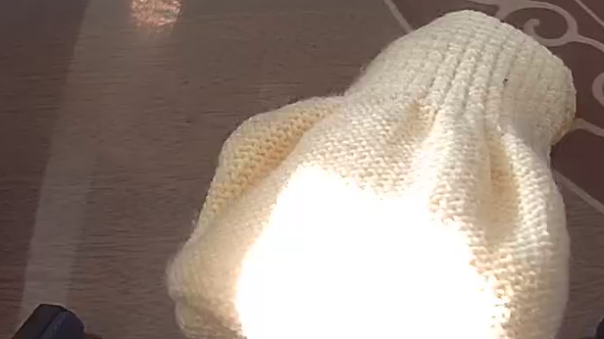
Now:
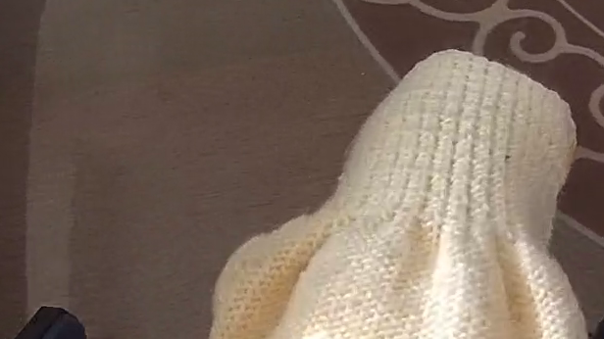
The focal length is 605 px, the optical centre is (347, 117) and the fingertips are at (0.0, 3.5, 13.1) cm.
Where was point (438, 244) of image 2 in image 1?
[432, 121]
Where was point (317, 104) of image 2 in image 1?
[342, 53]
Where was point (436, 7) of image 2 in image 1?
out of view
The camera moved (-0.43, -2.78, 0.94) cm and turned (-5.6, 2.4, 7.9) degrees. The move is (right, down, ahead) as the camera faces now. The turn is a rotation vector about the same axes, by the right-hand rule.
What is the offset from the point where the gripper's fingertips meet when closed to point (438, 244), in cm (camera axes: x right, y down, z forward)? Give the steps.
In image 1: (432, 121)
Lens distortion: small
Without the rotation = (432, 121) rotated by (5.6, -2.4, -7.9) degrees = (402, 52)
Parallax in y = 52 − 244 = -192 px
Pixels from centre = 52 − 117 = -65 px
Depth = (focal length × move down − pixels from centre × move ahead) / parallax = (605 × (-2.78) − (-65) × 0.94) / (-192) = (-1681.9 − (-61.1)) / (-192) = -1620.8 / (-192) = 8.4 cm
Right of the camera = (x − centre x) × depth / focal length = (438 − 347) × 8.4 / 605 = 1.3 cm
Down from the camera = (y − centre y) × depth / focal length = (244 − 117) × 8.4 / 605 = 1.8 cm
From the fingertips = (right, down, depth) − fingertips = (1.3, 1.8, 8.4) − (0.0, 3.5, 13.1) = (1.3, -1.7, -4.7) cm
Would the fingertips close on that exact spot? no
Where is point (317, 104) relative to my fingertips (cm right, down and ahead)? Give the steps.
In image 1: (342, 53)
Lens distortion: small
Without the rotation = (342, 53) rotated by (5.6, -2.4, -7.9) degrees = (303, -4)
Parallax in y = -4 − 104 = -108 px
Pixels from centre = -4 − 117 = -121 px
Depth = (focal length × move down − pixels from centre × move ahead) / parallax = (605 × (-2.78) − (-121) × 0.94) / (-108) = (-1681.9 − (-113.74)) / (-108) = -1568.16 / (-108) = 14.5 cm
Right of the camera = (x − centre x) × depth / focal length = (317 − 347) × 14.5 / 605 = -0.7 cm
Down from the camera = (y − centre y) × depth / focal length = (104 − 117) × 14.5 / 605 = -0.3 cm
From the fingertips = (right, down, depth) − fingertips = (-0.7, -0.3, 14.5) − (0.0, 3.5, 13.1) = (-0.7, -3.8, 1.4) cm
Would the fingertips close on that exact spot? no
